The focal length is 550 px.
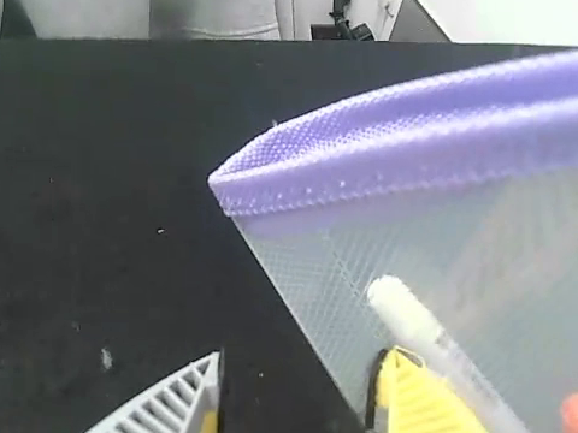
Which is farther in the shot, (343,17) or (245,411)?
(343,17)

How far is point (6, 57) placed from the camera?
0.389 m

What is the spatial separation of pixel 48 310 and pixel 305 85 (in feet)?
0.817

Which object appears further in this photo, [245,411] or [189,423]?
[245,411]

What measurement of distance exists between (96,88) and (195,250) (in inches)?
6.21

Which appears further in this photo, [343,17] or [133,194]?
[343,17]

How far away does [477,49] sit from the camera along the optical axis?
0.483m

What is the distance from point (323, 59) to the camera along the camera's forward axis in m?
0.444

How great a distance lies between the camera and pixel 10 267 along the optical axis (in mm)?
280

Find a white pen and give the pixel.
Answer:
(432, 339)

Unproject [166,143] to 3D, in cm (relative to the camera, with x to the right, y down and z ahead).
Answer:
(-8.0, -4.8, 35.7)

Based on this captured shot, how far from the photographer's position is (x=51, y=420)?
0.233 meters

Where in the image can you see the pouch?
[456, 231]

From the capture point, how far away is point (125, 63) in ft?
1.328

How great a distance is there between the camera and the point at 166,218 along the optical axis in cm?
31.7

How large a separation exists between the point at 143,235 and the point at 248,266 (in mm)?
63

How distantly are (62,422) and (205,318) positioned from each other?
82 millimetres

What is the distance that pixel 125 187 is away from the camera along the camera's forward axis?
0.328m

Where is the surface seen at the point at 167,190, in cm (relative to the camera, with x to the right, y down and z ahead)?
(-7.4, -1.6, 33.1)
